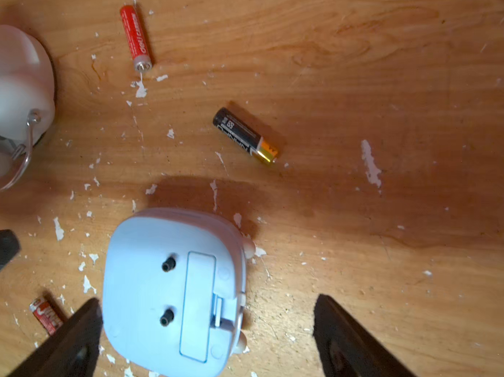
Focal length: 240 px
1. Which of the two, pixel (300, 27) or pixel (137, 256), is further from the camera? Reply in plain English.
From the camera's viewpoint, the farther of pixel (300, 27) and pixel (137, 256) is pixel (300, 27).
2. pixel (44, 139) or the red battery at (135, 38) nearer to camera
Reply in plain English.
The nearer to the camera, of pixel (44, 139) and the red battery at (135, 38), is the red battery at (135, 38).
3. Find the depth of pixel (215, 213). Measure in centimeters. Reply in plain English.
From the viewpoint of this photo, pixel (215, 213) is 17.9 cm away.
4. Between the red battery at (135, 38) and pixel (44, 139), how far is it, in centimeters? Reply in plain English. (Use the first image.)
The distance of pixel (44, 139) from the red battery at (135, 38) is about 12.7 cm.
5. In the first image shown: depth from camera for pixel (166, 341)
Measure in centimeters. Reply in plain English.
The depth of pixel (166, 341) is 14.4 cm.
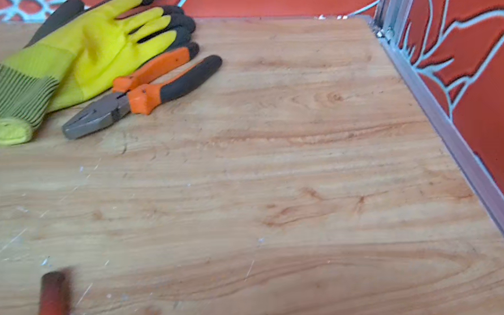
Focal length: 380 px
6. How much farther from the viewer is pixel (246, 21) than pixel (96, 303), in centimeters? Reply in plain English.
Depth-wise, pixel (246, 21) exceeds pixel (96, 303) by 24.8 cm.
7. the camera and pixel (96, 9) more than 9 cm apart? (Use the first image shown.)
Yes.
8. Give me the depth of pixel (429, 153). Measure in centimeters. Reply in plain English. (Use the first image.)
The z-distance from the camera to pixel (429, 153) is 16.3 cm.
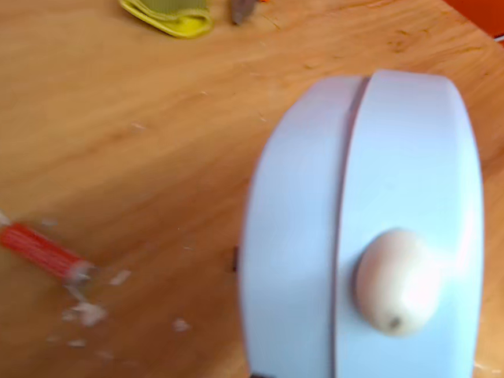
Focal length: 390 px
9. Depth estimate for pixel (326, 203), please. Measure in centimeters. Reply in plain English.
From where the picture was taken, pixel (326, 203) is about 6.3 cm away.
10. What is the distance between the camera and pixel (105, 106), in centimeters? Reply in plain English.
The distance from the camera to pixel (105, 106) is 32.3 cm.
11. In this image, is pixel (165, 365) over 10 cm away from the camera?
Yes.
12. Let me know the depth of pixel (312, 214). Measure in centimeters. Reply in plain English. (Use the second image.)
Seen from the camera, pixel (312, 214) lies at a depth of 29.6 cm.
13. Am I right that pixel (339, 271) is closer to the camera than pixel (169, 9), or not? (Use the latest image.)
Yes.
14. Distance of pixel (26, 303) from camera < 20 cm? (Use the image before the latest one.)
No.
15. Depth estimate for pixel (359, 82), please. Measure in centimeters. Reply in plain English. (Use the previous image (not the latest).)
The camera is separated from pixel (359, 82) by 41.9 cm.
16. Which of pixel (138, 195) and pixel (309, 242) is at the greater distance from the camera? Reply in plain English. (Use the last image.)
Of pixel (138, 195) and pixel (309, 242), the more remote from the camera is pixel (138, 195).
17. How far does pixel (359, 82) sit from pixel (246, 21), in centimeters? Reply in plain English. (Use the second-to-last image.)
Pixel (246, 21) and pixel (359, 82) sit about 17.0 cm from each other.
